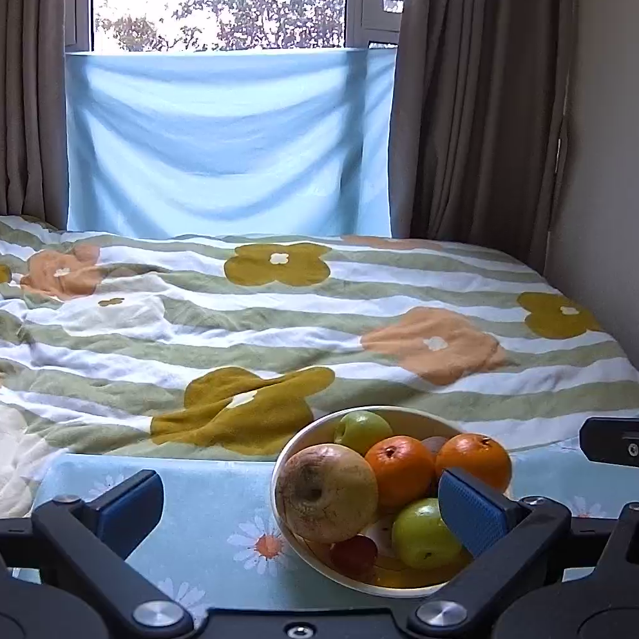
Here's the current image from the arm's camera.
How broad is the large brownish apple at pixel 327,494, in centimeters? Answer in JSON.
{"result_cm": 7.1}

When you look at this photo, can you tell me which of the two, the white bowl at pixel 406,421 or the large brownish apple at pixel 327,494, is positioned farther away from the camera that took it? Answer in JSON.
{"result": "white bowl"}

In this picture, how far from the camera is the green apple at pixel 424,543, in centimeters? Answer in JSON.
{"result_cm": 31.4}

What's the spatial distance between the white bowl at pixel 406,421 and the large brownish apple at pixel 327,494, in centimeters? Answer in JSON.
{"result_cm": 15.8}

